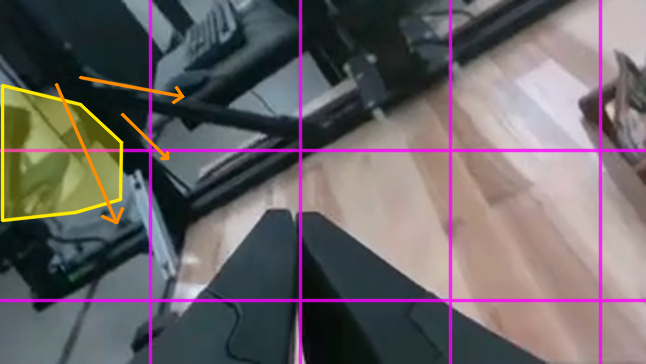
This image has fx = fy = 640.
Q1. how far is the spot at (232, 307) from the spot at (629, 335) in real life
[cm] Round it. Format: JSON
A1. {"answer_cm": 39}

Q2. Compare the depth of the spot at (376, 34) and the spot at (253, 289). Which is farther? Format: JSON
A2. {"answer": "spot at (376, 34)"}

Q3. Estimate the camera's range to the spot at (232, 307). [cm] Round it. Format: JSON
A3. {"answer_cm": 7}

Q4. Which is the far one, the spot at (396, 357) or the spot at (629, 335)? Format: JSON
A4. {"answer": "spot at (629, 335)"}

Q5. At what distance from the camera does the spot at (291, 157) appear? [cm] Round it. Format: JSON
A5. {"answer_cm": 86}

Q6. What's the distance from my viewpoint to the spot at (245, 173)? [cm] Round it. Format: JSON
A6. {"answer_cm": 88}

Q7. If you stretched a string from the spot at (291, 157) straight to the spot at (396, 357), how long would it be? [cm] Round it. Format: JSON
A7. {"answer_cm": 80}

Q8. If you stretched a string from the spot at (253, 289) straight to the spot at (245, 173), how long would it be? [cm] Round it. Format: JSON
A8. {"answer_cm": 81}

